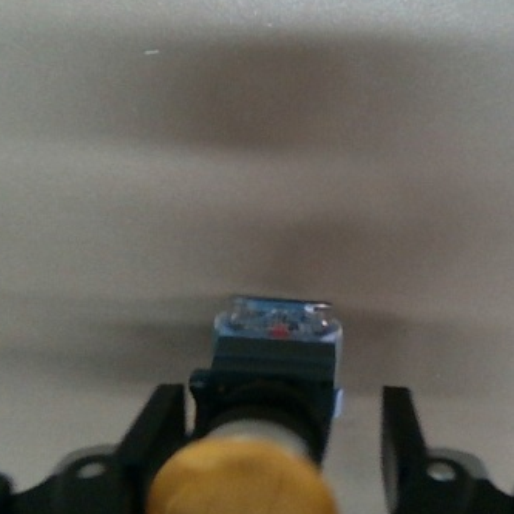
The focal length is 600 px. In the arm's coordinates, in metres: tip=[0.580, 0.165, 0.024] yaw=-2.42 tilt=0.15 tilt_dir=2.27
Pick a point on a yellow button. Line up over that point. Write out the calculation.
Yellow button: pixel (243, 507)
Spot straight below the gripper: (292, 364)
Gap right in the image ≈ -0.005 m
Gap up in the image ≈ 0.019 m (measured parallel to the ground, though from here the point appears below the landing spot)
Image right, in the arm's axes = (cos(yaw), sin(yaw)) = (cos(-2.42), sin(-2.42)) = (-0.751, -0.661)
Image up, in the arm's axes = (-sin(yaw), cos(yaw)) = (0.661, -0.751)
Move = gap right × image right + gap up × image up = -0.005 × (-0.751, -0.661) + 0.019 × (0.661, -0.751) = (0.016, -0.011) m
New position = tip + move = (0.580, 0.165) + (0.016, -0.011) = (0.596, 0.154) m
Length of the move = √(0.016² + (-0.011)²) = 0.019 m
Lined up before the move (within 0.02 m)? 0.019 < 0.02, so yes
